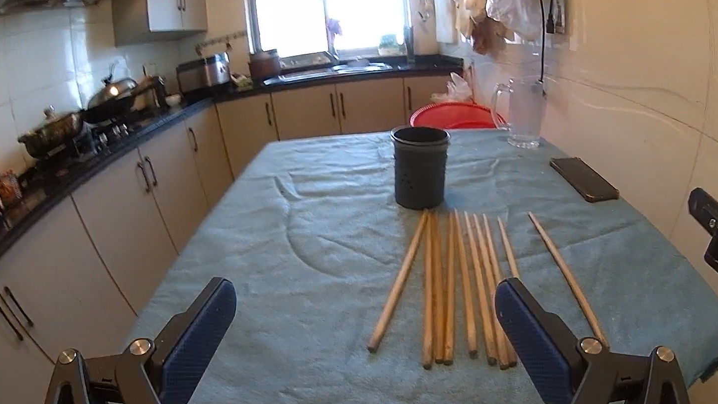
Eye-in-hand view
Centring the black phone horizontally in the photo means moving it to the left.
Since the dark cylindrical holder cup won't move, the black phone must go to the left in the image to meet it.
